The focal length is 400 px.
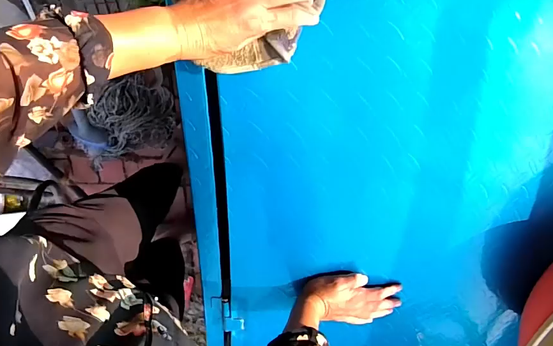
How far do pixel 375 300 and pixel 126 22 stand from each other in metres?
0.539

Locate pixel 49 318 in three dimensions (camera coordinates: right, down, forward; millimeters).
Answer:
(-140, 95, 208)

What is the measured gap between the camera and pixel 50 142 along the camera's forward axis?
1.121m

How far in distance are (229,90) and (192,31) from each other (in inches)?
4.66

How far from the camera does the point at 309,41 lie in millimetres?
431

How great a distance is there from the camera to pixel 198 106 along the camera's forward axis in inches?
19.28

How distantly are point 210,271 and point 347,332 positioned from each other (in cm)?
28.0

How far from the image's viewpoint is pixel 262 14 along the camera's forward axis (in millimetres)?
360

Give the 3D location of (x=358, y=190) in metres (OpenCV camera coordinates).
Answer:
(0.113, 0.022, 0.529)

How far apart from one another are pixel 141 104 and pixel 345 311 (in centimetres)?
79.2

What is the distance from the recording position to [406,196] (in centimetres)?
53.8

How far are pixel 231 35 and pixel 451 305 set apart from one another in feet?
1.973

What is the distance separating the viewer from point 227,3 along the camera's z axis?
1.153 ft

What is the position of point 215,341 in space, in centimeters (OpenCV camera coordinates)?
(-10.9, 34.1, 74.3)

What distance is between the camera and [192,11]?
35.1cm

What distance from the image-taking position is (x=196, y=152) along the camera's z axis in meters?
0.523

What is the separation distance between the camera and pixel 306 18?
1.277 feet
